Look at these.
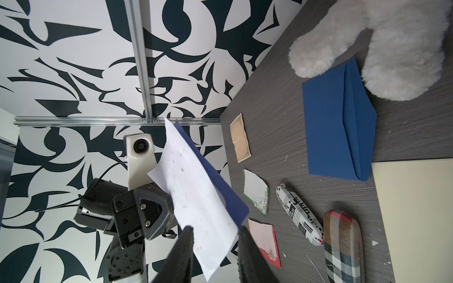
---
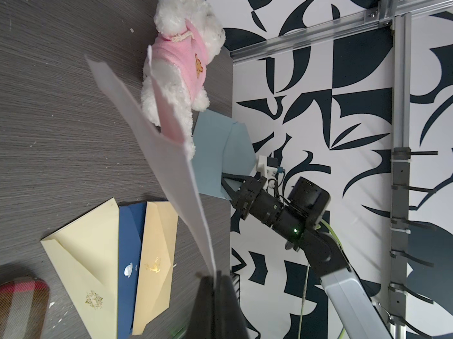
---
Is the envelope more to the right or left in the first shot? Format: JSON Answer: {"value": "right"}
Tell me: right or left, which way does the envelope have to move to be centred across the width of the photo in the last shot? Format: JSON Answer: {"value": "right"}
